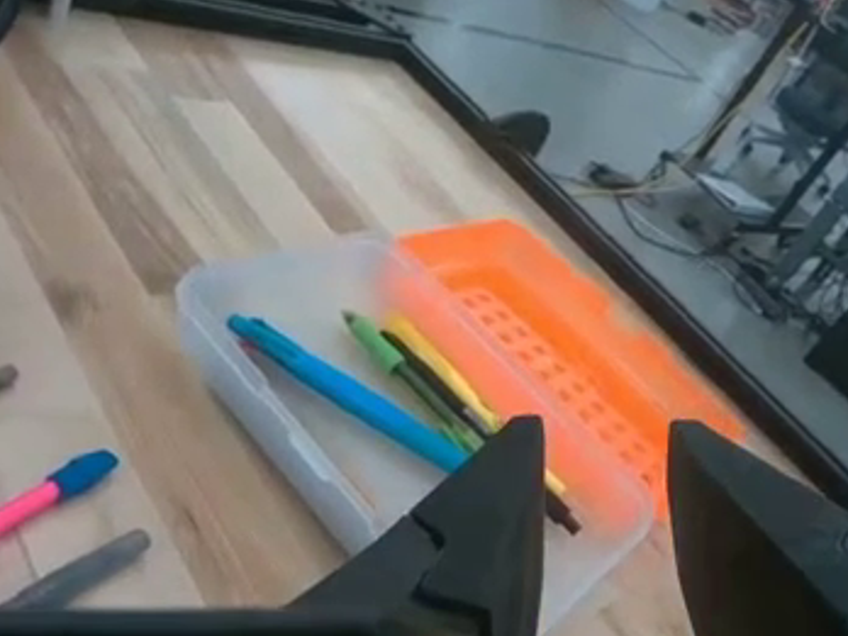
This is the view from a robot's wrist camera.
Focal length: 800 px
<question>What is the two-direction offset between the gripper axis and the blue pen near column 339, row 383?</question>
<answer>It's 10.1 cm to the left and 10.5 cm down in the gripper's frame.</answer>
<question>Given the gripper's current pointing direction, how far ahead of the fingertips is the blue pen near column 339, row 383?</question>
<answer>Roughly 23.9 cm ahead of the tips.</answer>
